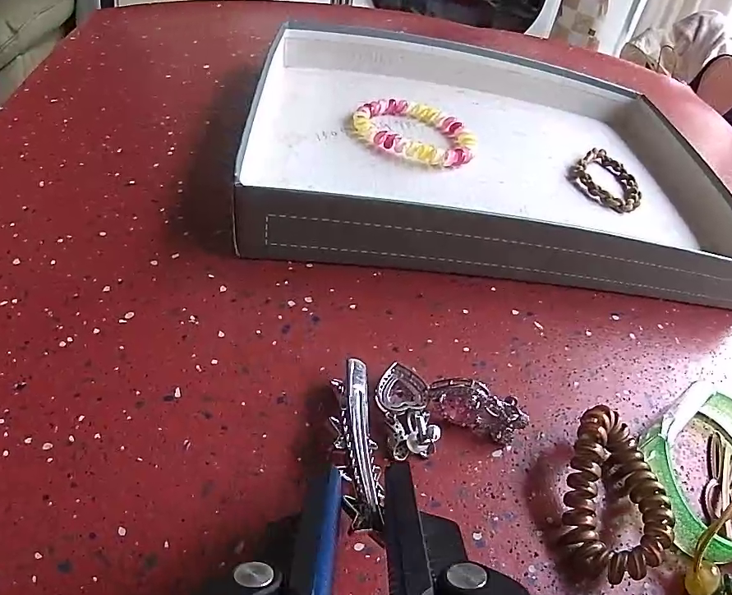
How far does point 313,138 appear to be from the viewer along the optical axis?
26.3cm

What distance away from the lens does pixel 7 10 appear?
0.632 m

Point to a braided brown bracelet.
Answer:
[605, 182]

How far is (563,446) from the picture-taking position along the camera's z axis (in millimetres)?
163

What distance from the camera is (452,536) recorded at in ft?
0.294

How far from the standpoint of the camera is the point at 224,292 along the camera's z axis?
0.187 metres

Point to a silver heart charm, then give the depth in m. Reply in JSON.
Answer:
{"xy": [402, 403], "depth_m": 0.157}

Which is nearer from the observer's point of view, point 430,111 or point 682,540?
point 682,540

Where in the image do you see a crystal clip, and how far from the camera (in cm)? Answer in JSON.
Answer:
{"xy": [478, 412], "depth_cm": 15.6}

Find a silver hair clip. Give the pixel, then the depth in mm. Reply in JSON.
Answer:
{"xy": [361, 443], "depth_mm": 142}

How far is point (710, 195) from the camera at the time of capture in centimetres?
28.0

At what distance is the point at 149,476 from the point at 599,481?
0.487ft

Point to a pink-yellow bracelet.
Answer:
(414,135)

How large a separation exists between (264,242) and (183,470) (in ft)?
0.299

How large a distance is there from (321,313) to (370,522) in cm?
8.4

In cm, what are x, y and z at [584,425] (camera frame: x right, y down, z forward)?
(7.1, 4.0, 14.9)

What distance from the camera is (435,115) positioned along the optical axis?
0.946 feet

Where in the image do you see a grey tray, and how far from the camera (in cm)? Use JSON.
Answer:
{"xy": [490, 254], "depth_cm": 20.0}

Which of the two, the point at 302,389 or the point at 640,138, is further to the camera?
the point at 640,138

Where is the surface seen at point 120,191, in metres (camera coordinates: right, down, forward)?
(-0.119, -0.054, 0.223)

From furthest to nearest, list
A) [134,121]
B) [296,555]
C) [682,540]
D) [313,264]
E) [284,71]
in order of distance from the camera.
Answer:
[284,71], [134,121], [313,264], [682,540], [296,555]

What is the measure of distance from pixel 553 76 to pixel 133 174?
0.989 feet

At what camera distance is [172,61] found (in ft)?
1.096
